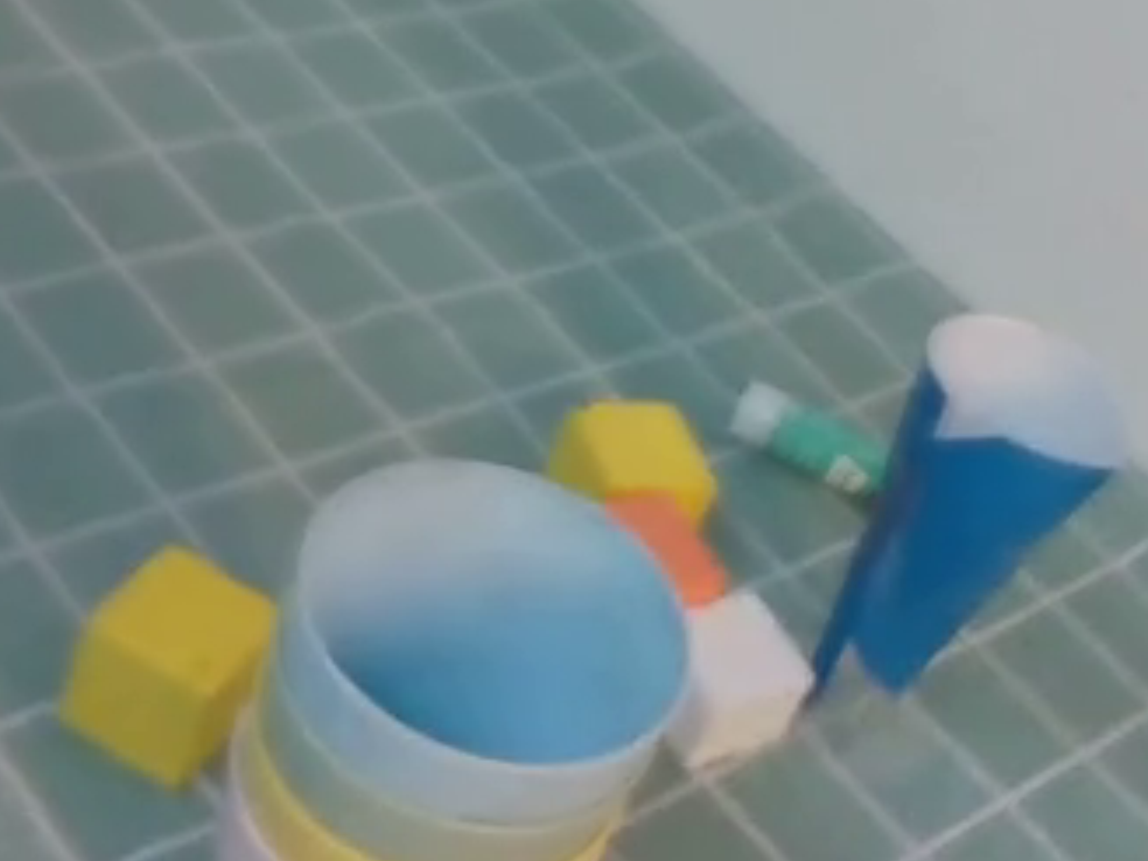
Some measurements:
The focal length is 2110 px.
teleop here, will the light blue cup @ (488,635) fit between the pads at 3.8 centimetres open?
No.
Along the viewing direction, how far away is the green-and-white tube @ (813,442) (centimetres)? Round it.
About 63 centimetres from the camera.
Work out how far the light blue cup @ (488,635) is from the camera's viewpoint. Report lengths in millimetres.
It's about 415 millimetres away.
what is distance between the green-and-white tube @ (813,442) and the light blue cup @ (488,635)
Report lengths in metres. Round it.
Roughly 0.23 metres in a straight line.
